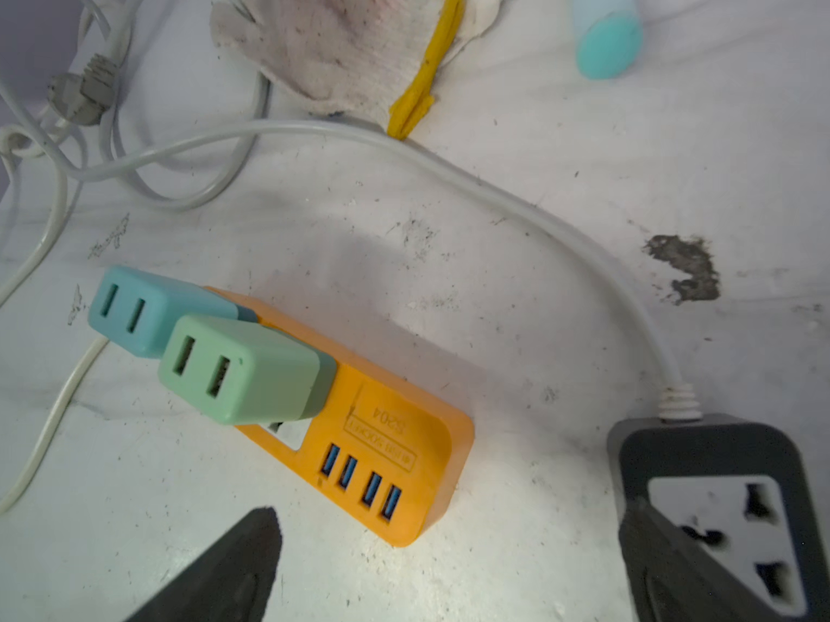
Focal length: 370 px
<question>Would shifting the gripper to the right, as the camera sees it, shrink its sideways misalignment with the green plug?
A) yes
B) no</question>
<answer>B</answer>
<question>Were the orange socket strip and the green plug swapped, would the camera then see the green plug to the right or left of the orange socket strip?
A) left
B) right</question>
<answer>B</answer>
